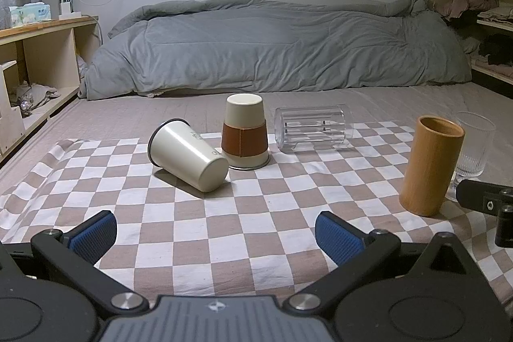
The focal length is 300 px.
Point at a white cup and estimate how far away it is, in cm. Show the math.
Pixel: (177, 148)
Endpoints: (155, 130), (218, 186)
Size in pixels = √((218 − 155)² + (186 − 130)²) = 84 px
Physical size ≈ 12.4 cm
Distance = focal length × physical size ÷ size in pixels = 300 × 12.4 ÷ 84 = 44.3 cm
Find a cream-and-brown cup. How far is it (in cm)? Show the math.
Pixel: (244, 137)
Endpoints: (240, 93), (247, 169)
Size in pixels = √((247 − 240)² + (169 − 93)²) = 76 px
Physical size ≈ 11.9 cm
Distance = focal length × physical size ÷ size in pixels = 300 × 11.9 ÷ 76 = 47.0 cm
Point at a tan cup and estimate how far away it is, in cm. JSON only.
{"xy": [437, 137], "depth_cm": 28.6}
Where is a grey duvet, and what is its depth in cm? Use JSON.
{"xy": [247, 44], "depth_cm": 113.7}
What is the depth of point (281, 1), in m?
1.37
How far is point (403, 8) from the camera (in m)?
1.36
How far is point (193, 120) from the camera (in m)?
0.87
